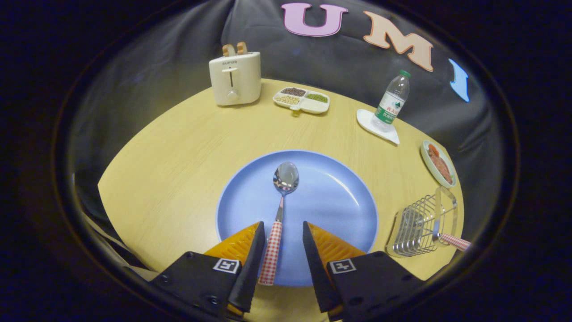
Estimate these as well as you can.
3D distance between pixel (x=327, y=163) and the blue plate at (x=330, y=201) = 70mm.
nearer of pixel (x=169, y=155) and the blue plate at (x=330, y=201) = The blue plate at (x=330, y=201).
pixel (x=334, y=209) camera range = 196mm.
pixel (x=169, y=155) / pixel (x=200, y=103) distance = 252mm.
pixel (x=311, y=73) vs pixel (x=268, y=110) nearer = Pixel (x=268, y=110).
